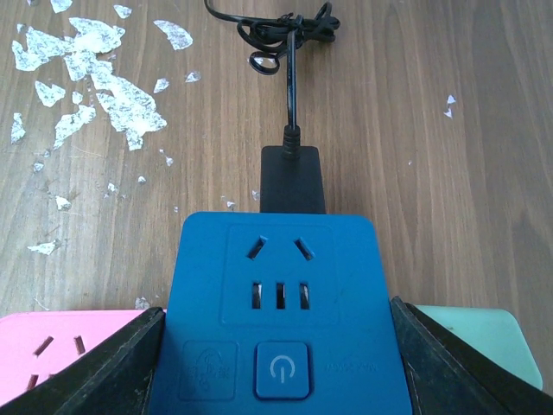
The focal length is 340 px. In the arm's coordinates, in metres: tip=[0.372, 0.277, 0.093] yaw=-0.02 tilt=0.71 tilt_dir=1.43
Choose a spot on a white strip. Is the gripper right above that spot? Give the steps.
White strip: at (179, 38)
Going straight down, the gripper lands at: (279, 325)
Error right in the picture ≈ -0.052 m
Error up in the picture ≈ 0.160 m
Picture right, in the arm's axes = (cos(yaw), sin(yaw)) = (cos(-0.02), sin(-0.02)) = (1.000, -0.020)
Picture up, in the arm's axes = (-sin(yaw), cos(yaw)) = (0.020, 1.000)
Move = error right * picture right + error up * picture up = -0.052 * (1.000, -0.020) + 0.160 * (0.020, 1.000) = (-0.049, 0.161) m
Target = tip + move = (0.372, 0.277) + (-0.049, 0.161) = (0.323, 0.438) m
Length of the move = sqrt((-0.049)^2 + 0.161^2) = 0.168 m
Lined up (within 0.02 m)? 0.168 >= 0.02, so no
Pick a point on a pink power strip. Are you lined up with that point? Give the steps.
Pink power strip: at (41, 343)
Going straight down, the gripper lands at: (279, 325)
Error right in the picture ≈ -0.090 m
Error up in the picture ≈ -0.010 m
Picture right, in the arm's axes = (cos(yaw), sin(yaw)) = (cos(-0.02), sin(-0.02)) = (1.000, -0.020)
Picture up, in the arm's axes = (-sin(yaw), cos(yaw)) = (0.020, 1.000)
Move = error right * picture right + error up * picture up = -0.090 * (1.000, -0.020) + (-0.010) * (0.020, 1.000) = (-0.090, -0.008) m
Target = tip + move = (0.372, 0.277) + (-0.090, -0.008) = (0.282, 0.269) m
Length of the move = sqrt((-0.090)^2 + (-0.008)^2) = 0.090 m
Lined up (within 0.02 m)? 0.090 >= 0.02, so no
